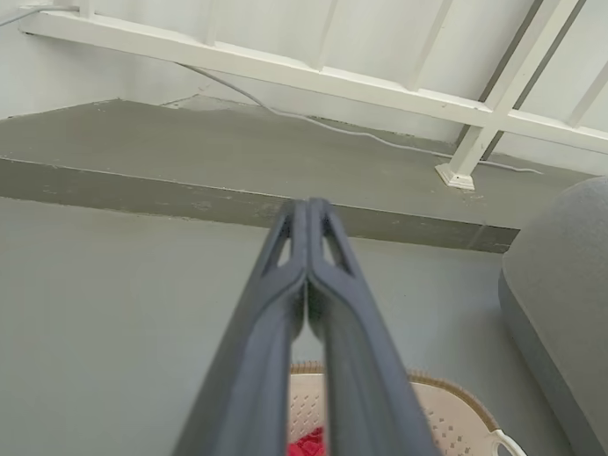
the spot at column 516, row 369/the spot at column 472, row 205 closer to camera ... The spot at column 516, row 369
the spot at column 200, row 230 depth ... 70 cm
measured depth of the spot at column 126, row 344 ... 53 cm
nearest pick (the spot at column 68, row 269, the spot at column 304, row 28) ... The spot at column 68, row 269
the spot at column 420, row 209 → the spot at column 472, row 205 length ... 14 cm
